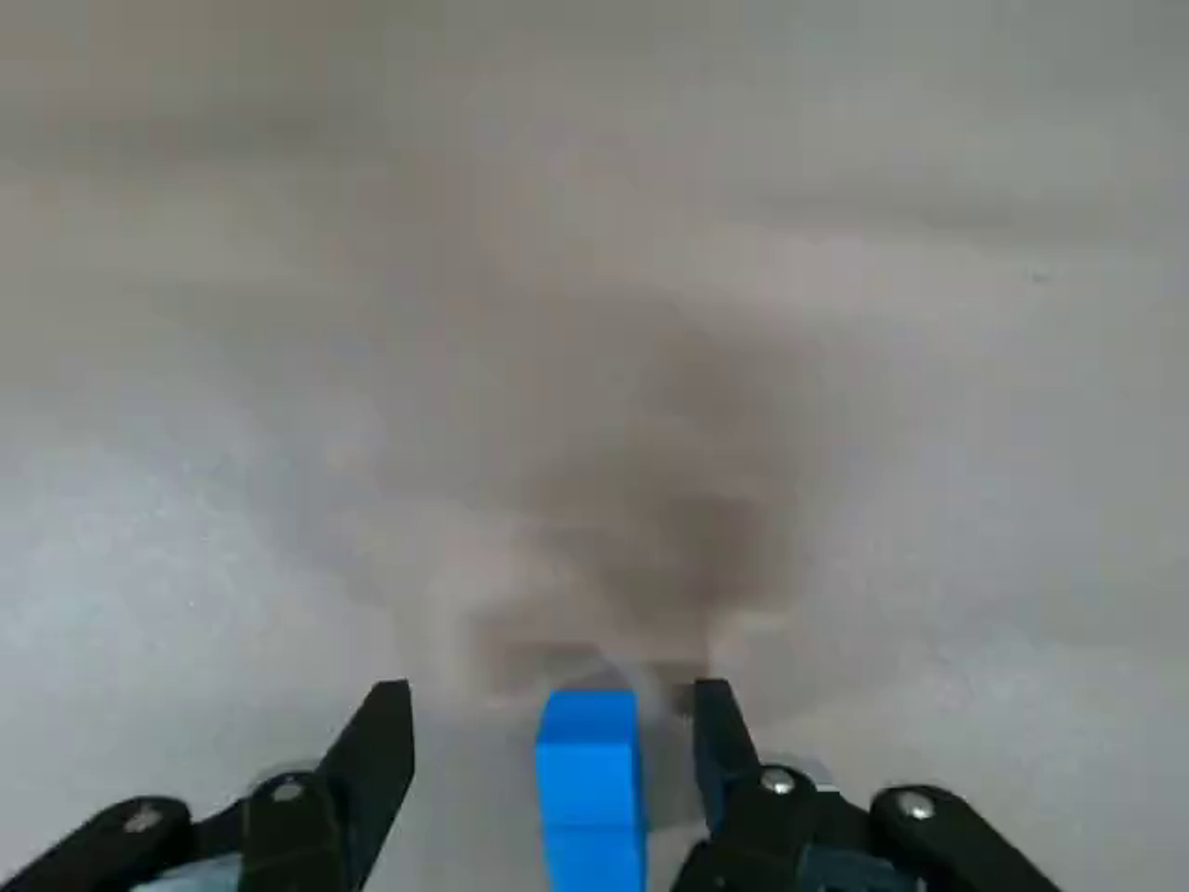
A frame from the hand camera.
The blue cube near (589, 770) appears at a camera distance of 14 cm.
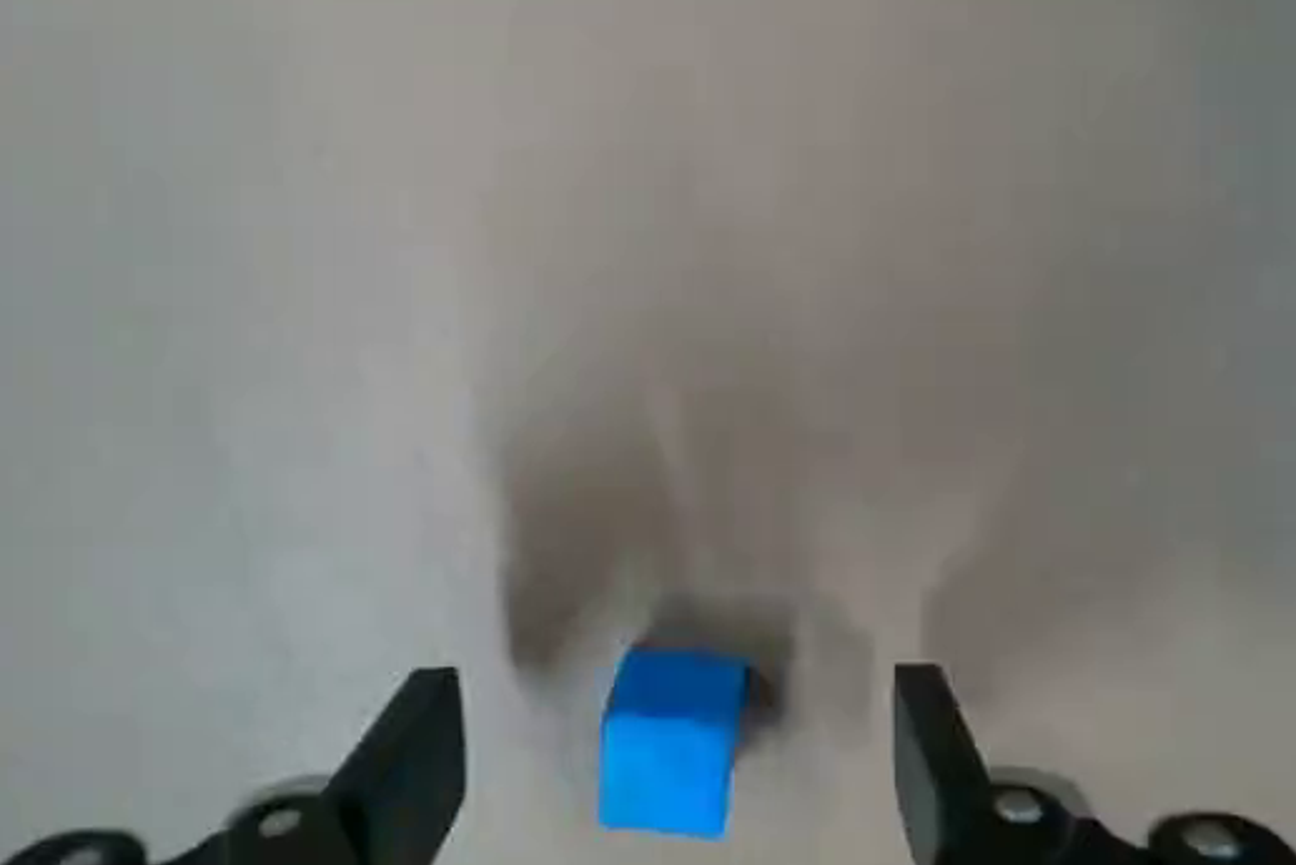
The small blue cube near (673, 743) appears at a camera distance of 14 cm.
